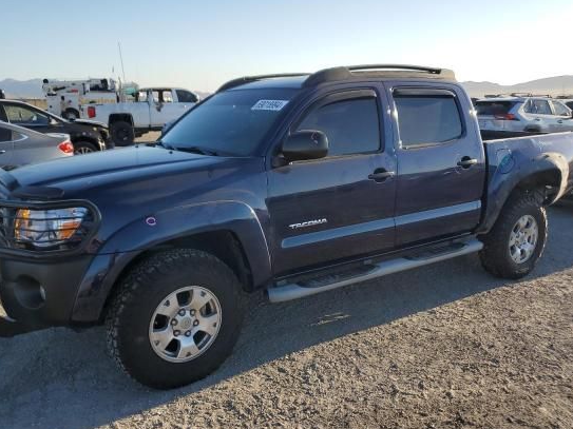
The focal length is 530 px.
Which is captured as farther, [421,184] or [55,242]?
[421,184]

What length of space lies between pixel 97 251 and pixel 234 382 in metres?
1.22

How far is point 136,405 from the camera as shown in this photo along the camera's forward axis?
10.2 ft

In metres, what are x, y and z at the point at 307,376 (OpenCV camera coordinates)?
(0.14, 1.05, 3.42)

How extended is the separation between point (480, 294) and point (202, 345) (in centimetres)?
283

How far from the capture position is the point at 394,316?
4405 millimetres

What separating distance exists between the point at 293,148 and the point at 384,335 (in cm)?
163

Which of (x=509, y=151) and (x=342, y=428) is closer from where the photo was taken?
(x=342, y=428)

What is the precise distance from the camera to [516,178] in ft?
16.5

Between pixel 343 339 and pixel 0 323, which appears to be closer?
pixel 0 323

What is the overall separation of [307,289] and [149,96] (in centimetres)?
1799

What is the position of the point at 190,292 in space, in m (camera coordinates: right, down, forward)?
(-0.59, 0.48, 3.21)

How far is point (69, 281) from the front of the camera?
9.40 feet

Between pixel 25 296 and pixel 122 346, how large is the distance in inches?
24.7

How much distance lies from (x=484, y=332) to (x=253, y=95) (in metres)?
2.58

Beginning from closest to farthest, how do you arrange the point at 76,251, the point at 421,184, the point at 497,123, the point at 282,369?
the point at 76,251 → the point at 282,369 → the point at 421,184 → the point at 497,123

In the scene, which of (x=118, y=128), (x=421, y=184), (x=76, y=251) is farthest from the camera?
(x=118, y=128)

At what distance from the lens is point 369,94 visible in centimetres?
413

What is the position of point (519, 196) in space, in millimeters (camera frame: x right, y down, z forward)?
(2249, -172, 5204)

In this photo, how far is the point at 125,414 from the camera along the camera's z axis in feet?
9.87

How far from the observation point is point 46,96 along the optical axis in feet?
89.9

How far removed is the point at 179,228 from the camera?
3105 millimetres

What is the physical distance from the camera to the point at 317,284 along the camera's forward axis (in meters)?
3.78
